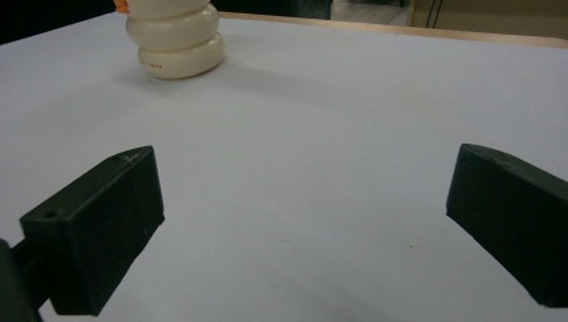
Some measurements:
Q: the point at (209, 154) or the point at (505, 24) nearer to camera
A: point at (209, 154)
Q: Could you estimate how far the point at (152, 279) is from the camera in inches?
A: 5.8
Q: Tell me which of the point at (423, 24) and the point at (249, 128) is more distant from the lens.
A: point at (423, 24)
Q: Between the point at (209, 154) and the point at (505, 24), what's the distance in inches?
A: 56.6
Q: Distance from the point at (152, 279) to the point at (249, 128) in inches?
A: 5.4
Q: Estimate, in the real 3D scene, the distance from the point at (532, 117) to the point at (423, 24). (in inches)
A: 53.5
